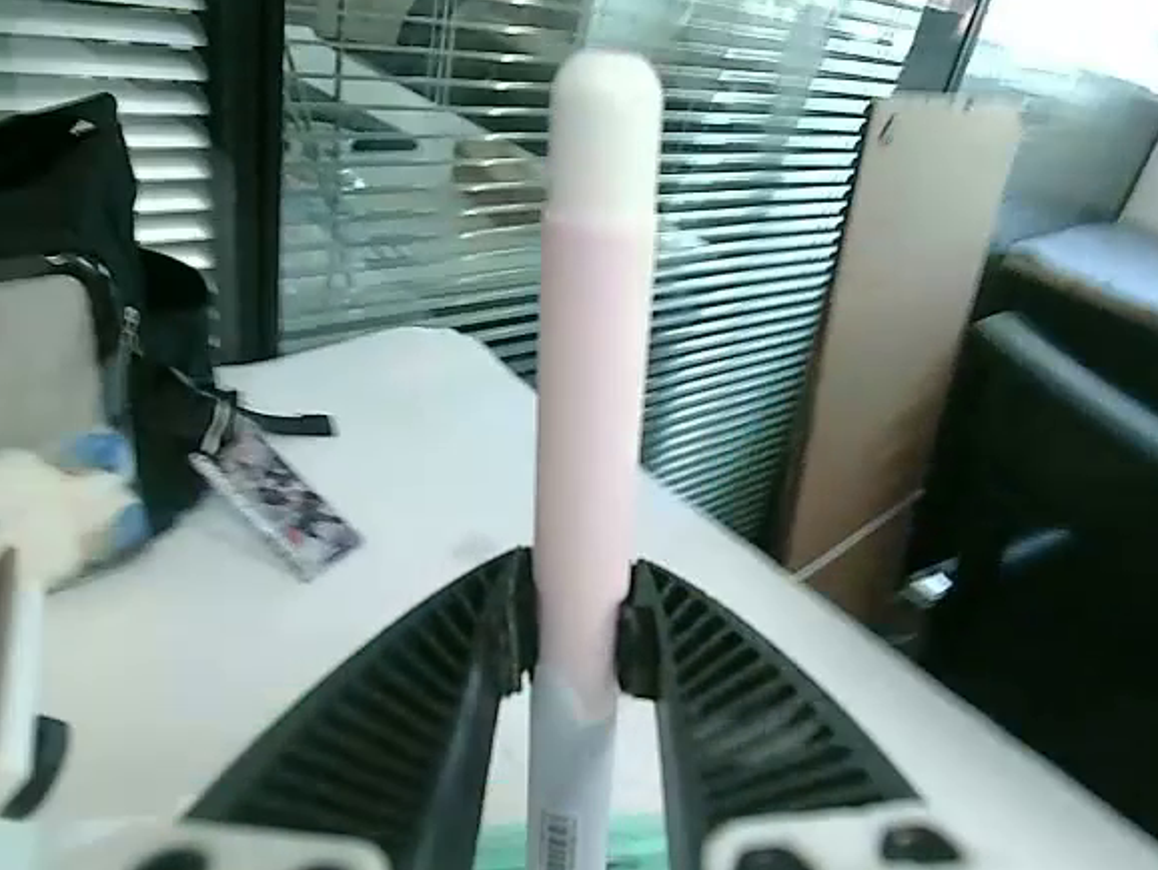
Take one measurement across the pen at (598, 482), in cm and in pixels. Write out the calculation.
True span ~ 1.3 cm
Edges: (535, 479), (635, 484)
Span in pixels = sqrt((635 - 535)**2 + (484 - 479)**2) = 100 px
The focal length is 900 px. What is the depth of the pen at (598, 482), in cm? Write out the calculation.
Distance = focal length * true span / span in pixels = 900 * 1.3 / 100 = 11.7 cm
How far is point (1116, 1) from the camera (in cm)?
148.6
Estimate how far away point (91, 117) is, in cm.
48.0
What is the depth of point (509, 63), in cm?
83.8
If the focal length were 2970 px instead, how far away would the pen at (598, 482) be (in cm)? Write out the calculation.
Distance = focal length * true span / span in pixels = 2970 * 1.3 / 100 = 38.6 cm
